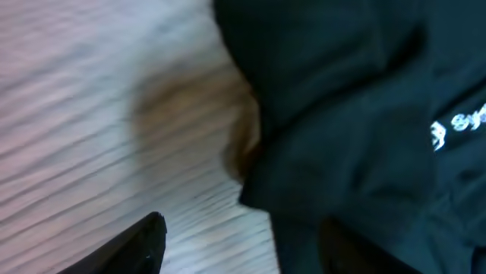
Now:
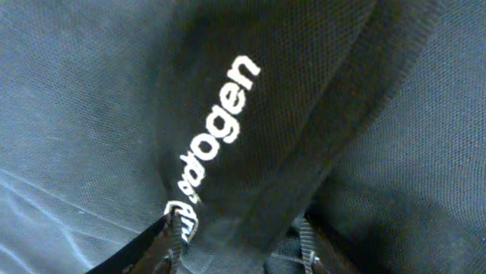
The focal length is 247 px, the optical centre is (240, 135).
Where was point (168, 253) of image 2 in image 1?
on the gripper
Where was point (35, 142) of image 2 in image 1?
out of view
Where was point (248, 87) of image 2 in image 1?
out of view
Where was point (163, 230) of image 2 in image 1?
on the gripper
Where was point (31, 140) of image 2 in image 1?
out of view
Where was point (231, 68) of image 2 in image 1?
out of view
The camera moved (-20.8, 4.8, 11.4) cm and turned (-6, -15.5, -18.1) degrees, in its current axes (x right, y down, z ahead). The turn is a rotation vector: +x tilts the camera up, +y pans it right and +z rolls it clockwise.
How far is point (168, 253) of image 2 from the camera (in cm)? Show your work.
Same point in image 1: it moves with the camera, so can't triangulate
Depth by eye ≈ 8.2 cm
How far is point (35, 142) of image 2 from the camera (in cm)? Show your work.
Same point in image 1: out of view, so can't triangulate
Depth by eye ≈ 10.3 cm
